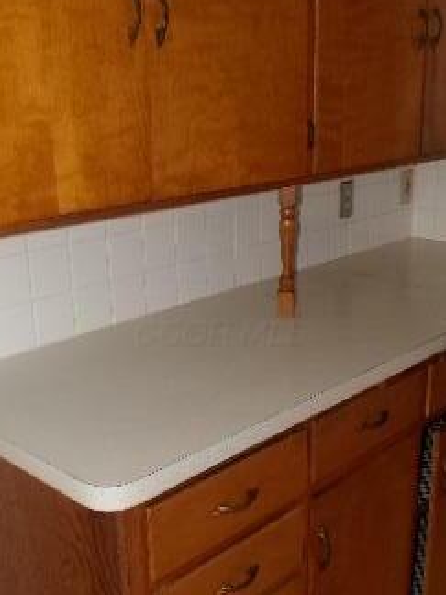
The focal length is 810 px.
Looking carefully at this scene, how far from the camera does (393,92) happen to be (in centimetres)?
204

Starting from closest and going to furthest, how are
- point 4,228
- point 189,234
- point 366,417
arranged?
point 4,228
point 366,417
point 189,234

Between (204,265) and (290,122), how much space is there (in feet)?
1.64

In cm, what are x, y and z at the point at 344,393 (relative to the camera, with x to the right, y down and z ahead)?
(24, 19, 161)

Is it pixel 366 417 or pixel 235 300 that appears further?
pixel 235 300

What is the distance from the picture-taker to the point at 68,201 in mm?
1402

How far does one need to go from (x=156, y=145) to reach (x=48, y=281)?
1.46 ft

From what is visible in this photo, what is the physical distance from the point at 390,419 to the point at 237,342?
38 cm

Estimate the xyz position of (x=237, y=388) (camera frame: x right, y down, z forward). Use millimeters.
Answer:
(29, 179, 1581)

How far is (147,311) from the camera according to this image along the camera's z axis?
200 centimetres

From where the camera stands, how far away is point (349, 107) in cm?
191

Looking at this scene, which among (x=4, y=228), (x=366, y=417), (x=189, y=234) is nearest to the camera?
(x=4, y=228)

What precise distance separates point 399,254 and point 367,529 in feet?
3.51

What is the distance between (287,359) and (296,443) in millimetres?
245

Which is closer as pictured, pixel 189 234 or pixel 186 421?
pixel 186 421

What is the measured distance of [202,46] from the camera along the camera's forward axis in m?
1.55

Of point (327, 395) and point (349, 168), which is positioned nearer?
point (327, 395)

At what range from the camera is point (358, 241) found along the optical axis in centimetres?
259

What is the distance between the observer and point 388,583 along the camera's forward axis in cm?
191

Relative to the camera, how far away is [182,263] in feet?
6.77

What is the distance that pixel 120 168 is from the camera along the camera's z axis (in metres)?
1.46

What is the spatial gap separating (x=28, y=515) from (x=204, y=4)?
1.00 meters

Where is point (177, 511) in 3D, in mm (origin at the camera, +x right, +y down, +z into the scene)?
(-76, 355, 1324)
